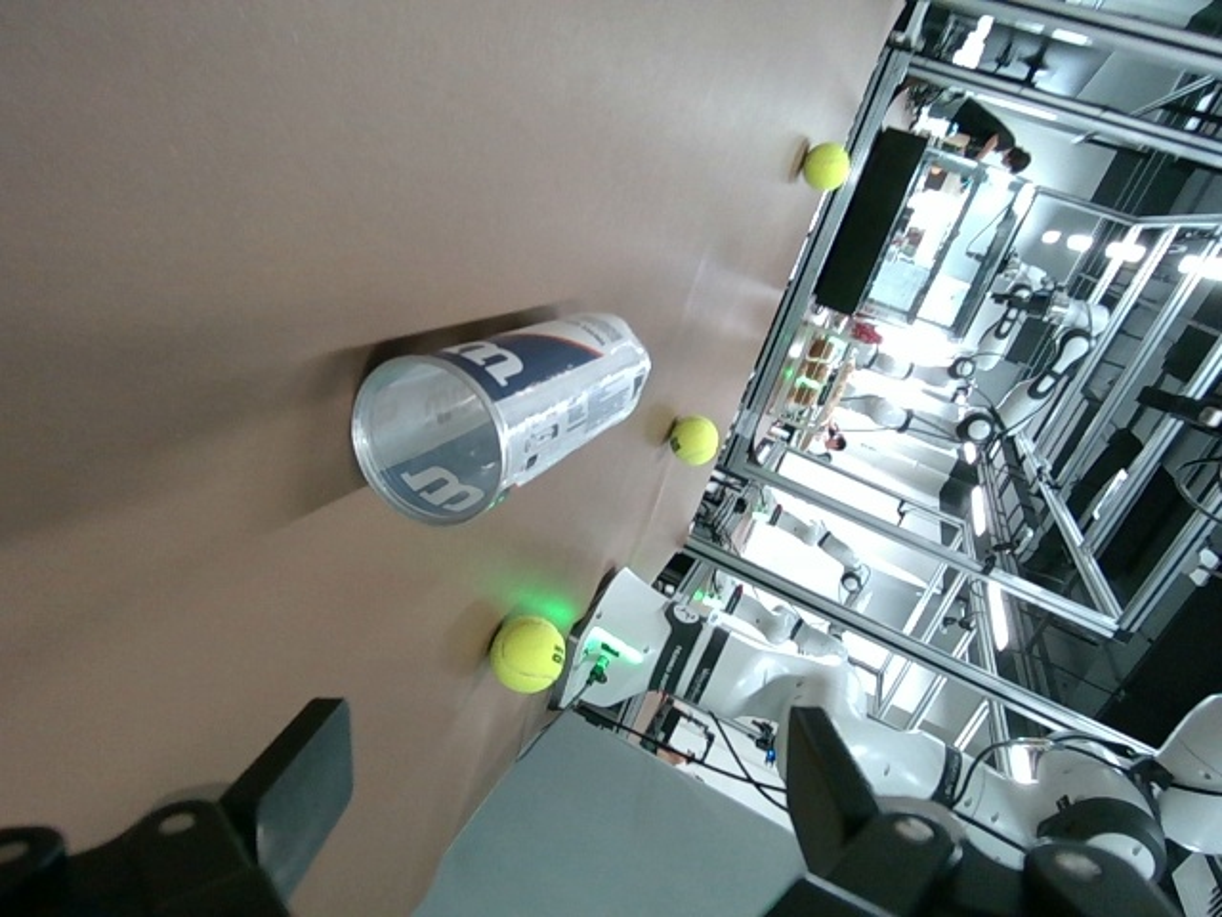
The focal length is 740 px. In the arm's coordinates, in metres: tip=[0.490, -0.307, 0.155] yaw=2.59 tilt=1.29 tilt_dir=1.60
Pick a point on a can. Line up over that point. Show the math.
Can: at (455, 425)
Where the gripper would land: (62, 467)
Error right in the picture: about 0.105 m
Error up in the picture: about -0.086 m, after correcting for the viewing angle (in raw pixels, the point is above the landing spot)
Picture right, in the arm's axes = (cos(yaw), sin(yaw)) = (cos(2.59), sin(2.59)) = (-0.852, 0.524)
Picture up, in the arm's axes = (-sin(yaw), cos(yaw)) = (-0.524, -0.852)
Move = error right * picture right + error up * picture up = 0.105 * (-0.852, 0.524) + (-0.086) * (-0.524, -0.852) = (-0.044, 0.128) m
Target = tip + move = (0.490, -0.307) + (-0.044, 0.128) = (0.446, -0.179) m
Distance to move = sqrt((-0.044)^2 + 0.128^2) = 0.135 m
Lined up before the move (within 0.02 m)? 0.135 >= 0.02, so no
